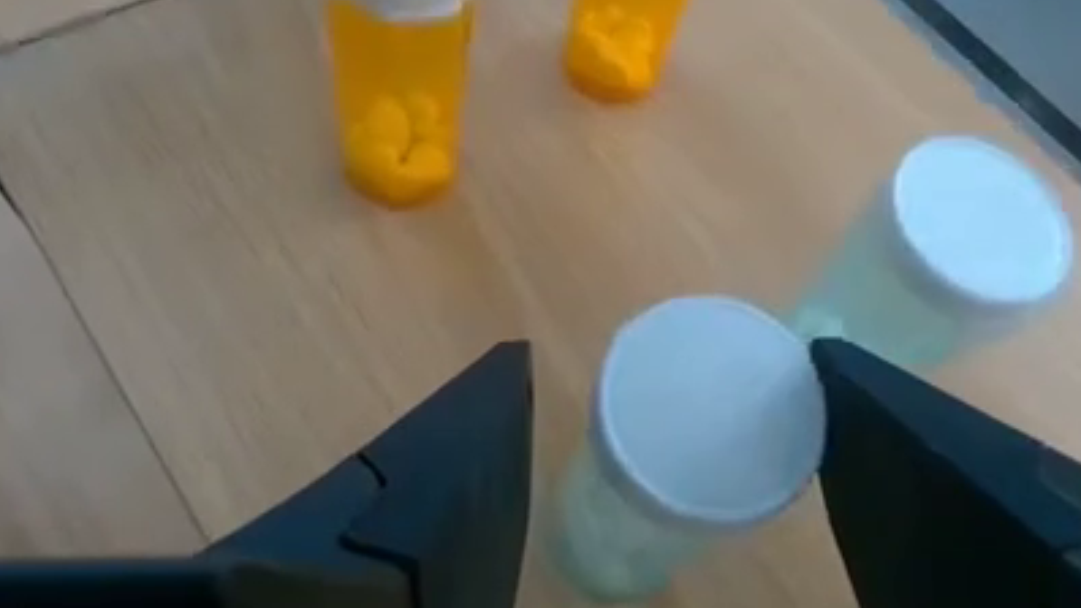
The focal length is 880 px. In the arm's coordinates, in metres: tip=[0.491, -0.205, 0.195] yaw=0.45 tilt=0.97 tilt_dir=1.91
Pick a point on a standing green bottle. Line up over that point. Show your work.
Standing green bottle: at (680, 446)
Where the gripper would land: (686, 373)
Gap right in the picture ≈ -0.004 m
Gap up in the picture ≈ -0.013 m
Picture right, in the arm's axes = (cos(yaw), sin(yaw)) = (cos(0.45), sin(0.45)) = (0.900, 0.435)
Picture up, in the arm's axes = (-sin(yaw), cos(yaw)) = (-0.435, 0.900)
Move = gap right × picture right + gap up × picture up = -0.004 × (0.900, 0.435) + (-0.013) × (-0.435, 0.900) = (0.002, -0.013) m
New position = tip + move = (0.491, -0.205) + (0.002, -0.013) = (0.493, -0.218) m
Length of the move = √(0.002² + (-0.013)²) = 0.013 m
Lined up before moving (within 0.02 m)? 0.013 < 0.02, so yes
